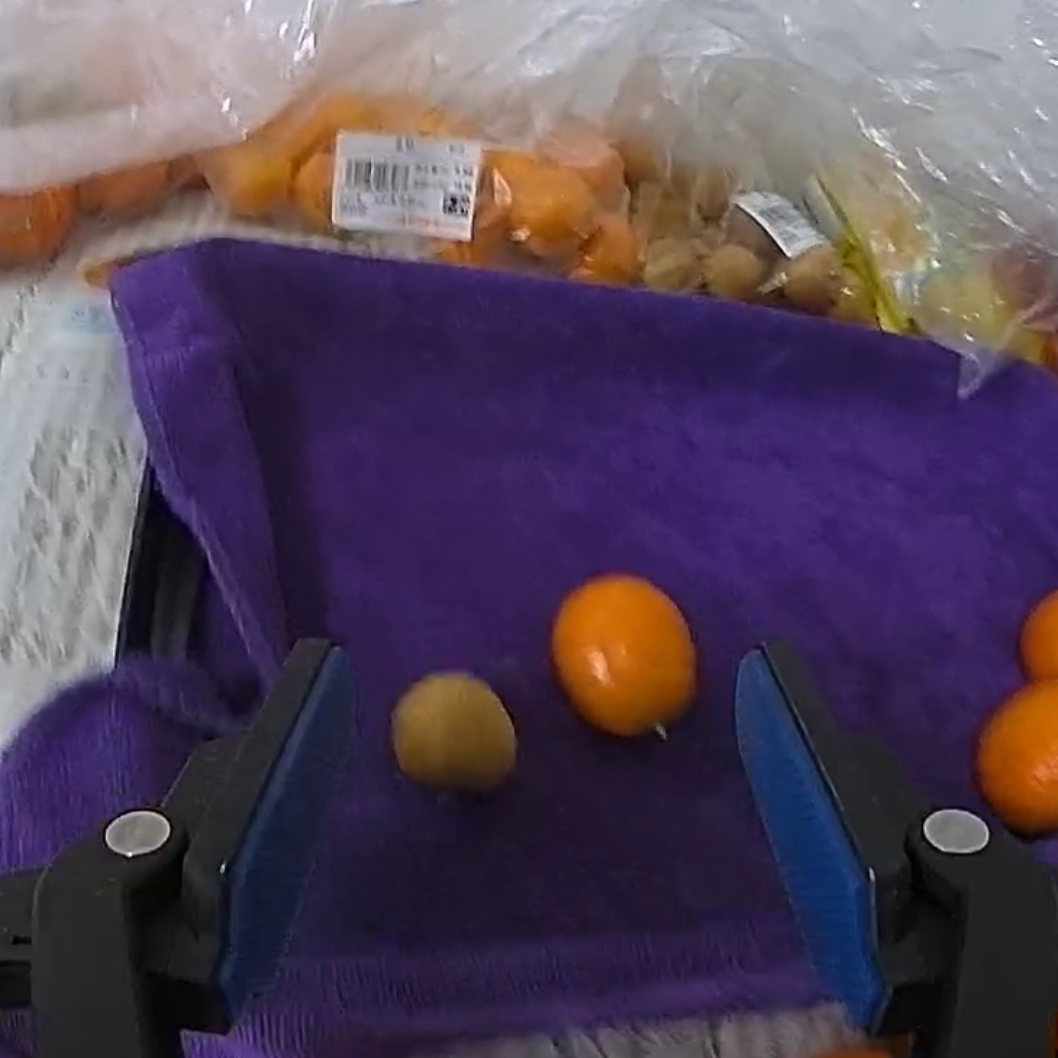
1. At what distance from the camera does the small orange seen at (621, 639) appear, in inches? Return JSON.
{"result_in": 7.6}
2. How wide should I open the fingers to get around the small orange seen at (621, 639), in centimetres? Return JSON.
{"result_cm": 3.2}
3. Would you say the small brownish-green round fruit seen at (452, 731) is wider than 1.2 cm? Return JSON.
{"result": true}
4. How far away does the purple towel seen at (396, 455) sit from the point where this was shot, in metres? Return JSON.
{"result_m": 0.253}
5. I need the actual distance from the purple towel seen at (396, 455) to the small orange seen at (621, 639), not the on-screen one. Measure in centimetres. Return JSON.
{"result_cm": 9.3}
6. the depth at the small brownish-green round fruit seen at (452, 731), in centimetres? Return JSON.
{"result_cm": 17.4}
